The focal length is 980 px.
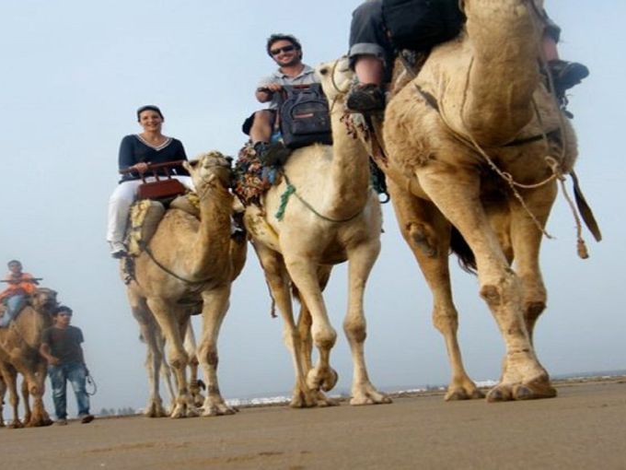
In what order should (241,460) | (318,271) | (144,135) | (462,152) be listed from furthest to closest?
(144,135) > (318,271) > (462,152) > (241,460)

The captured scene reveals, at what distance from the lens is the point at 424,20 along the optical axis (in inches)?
231

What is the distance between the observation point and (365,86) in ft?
21.1

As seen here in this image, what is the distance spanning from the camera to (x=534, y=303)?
5.66 meters

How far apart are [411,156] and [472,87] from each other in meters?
0.70

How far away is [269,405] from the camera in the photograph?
14.9m

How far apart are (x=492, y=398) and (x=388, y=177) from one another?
264cm

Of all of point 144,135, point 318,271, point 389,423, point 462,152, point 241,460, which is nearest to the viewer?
point 241,460

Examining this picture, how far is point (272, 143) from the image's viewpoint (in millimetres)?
9556

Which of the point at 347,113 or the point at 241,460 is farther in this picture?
the point at 347,113

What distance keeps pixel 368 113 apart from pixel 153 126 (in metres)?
6.55

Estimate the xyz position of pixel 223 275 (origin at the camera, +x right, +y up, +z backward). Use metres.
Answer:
(-1.01, -0.45, -11.06)

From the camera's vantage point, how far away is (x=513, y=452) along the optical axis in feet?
8.46

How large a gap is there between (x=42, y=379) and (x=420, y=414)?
42.8ft

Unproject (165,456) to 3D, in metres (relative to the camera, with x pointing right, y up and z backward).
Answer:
(-0.56, -0.83, -3.69)

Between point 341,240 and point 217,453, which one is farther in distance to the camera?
point 341,240

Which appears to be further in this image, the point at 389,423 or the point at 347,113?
the point at 347,113

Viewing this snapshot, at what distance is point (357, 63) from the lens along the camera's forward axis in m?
6.53

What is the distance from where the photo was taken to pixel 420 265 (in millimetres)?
7319

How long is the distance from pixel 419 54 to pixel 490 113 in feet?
3.64

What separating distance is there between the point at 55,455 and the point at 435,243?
364 centimetres

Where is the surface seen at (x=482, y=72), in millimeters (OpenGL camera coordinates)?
(883, 845, -5121)

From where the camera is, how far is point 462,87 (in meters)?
5.39
